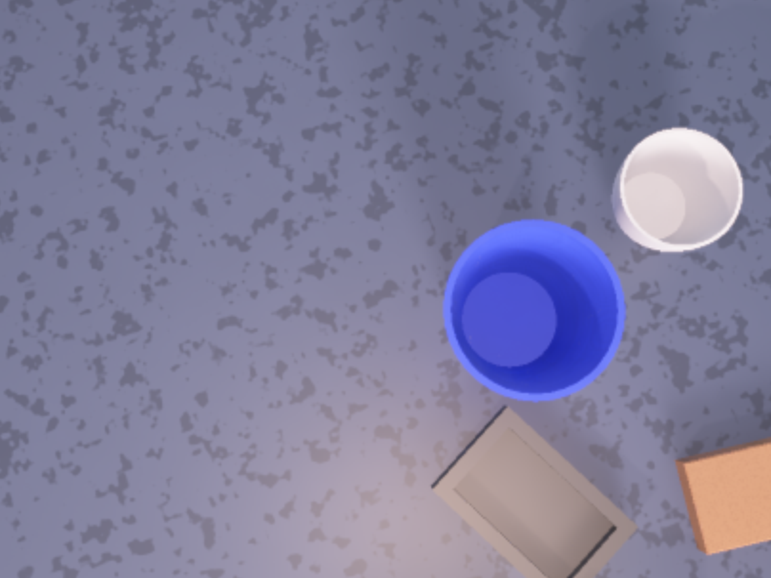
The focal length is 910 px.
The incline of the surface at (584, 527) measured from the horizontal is 0 degrees.
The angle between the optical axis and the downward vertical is 5 degrees.
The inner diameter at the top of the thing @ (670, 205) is 53 millimetres.
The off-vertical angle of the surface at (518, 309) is 90 degrees.
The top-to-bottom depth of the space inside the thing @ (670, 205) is 46 millimetres.
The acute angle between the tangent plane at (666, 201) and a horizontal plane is 0 degrees.
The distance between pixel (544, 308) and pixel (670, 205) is 84 millimetres.
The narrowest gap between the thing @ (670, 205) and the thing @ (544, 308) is 32 millimetres.
